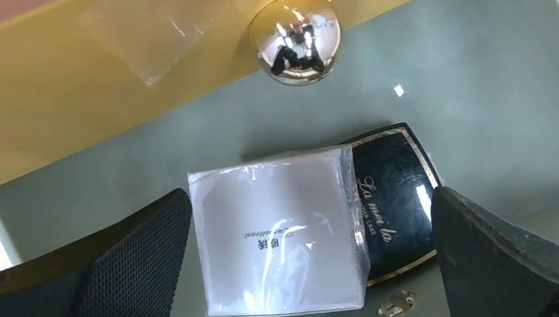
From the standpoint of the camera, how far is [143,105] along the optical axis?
0.126 m

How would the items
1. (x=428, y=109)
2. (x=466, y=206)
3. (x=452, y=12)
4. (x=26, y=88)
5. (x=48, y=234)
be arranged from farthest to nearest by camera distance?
(x=428, y=109) > (x=452, y=12) > (x=48, y=234) > (x=466, y=206) > (x=26, y=88)

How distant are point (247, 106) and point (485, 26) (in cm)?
11.8

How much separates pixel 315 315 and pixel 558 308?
0.494 ft

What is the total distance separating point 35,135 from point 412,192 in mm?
148

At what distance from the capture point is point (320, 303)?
153 mm

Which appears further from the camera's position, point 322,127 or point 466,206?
point 322,127

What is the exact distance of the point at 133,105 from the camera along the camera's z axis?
0.402 ft

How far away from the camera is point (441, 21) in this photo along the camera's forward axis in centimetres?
19.3

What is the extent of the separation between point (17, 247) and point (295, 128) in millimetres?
128

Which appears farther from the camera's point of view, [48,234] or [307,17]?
[48,234]

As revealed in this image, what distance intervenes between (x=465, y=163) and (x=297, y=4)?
0.473ft

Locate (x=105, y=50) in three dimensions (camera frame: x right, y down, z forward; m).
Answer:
(-0.034, -0.021, 0.087)

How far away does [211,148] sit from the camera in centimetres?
22.3

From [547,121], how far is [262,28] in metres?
0.140

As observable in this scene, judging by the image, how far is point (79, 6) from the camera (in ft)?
0.232

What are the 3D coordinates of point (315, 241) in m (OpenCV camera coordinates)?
(0.013, 0.028, 0.153)

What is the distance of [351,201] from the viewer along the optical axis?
159mm

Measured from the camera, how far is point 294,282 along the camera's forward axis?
0.155 m

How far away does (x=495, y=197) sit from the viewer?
0.201 m

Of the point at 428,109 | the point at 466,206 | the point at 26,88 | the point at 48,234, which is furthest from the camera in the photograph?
the point at 428,109

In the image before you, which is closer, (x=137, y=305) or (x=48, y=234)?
(x=137, y=305)

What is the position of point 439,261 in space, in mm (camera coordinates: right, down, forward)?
(51, 33, 136)
